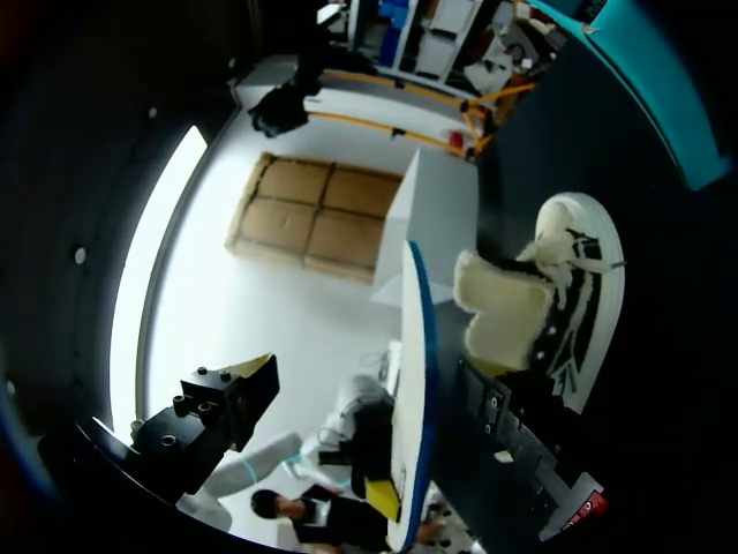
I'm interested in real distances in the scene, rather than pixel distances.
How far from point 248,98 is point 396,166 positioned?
5.640ft

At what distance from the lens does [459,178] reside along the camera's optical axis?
1.509 feet

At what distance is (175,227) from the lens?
1.571 metres

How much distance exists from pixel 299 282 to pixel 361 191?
29.90 inches

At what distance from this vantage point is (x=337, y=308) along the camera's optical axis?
1.594 metres

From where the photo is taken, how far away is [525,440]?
4.7 centimetres

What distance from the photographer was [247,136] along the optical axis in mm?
1851

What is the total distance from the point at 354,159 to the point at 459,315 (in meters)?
1.762

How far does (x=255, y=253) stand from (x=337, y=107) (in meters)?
1.495

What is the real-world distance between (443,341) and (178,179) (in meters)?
2.014

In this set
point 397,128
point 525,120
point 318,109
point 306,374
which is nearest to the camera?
point 525,120

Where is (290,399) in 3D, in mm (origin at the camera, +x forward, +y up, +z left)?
(1431, -850, 526)

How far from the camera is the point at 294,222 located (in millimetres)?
1556

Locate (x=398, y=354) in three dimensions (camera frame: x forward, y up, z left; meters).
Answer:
(1.260, -0.437, -0.162)

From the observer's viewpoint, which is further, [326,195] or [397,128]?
[326,195]

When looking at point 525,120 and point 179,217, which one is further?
point 179,217

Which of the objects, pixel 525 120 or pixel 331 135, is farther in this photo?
pixel 331 135

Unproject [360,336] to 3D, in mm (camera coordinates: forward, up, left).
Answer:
(1571, -412, 52)

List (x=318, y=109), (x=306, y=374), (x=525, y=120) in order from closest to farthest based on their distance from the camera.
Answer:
(x=525, y=120) → (x=306, y=374) → (x=318, y=109)

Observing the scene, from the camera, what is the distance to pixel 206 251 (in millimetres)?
1571

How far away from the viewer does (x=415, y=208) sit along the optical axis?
1.402 ft

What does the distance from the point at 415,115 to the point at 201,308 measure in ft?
7.745

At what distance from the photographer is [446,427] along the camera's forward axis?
0.351m
